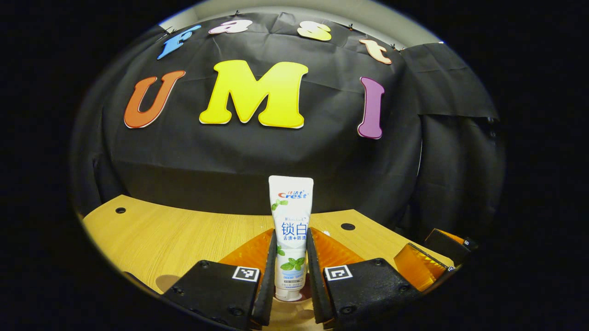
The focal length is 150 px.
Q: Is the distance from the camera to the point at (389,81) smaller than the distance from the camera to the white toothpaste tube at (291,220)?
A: No.
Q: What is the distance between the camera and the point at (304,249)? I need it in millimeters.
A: 121
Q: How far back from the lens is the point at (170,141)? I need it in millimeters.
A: 361
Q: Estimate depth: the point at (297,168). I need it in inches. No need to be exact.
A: 20
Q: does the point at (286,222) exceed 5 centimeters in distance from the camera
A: Yes.
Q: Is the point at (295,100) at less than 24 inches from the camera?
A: Yes.
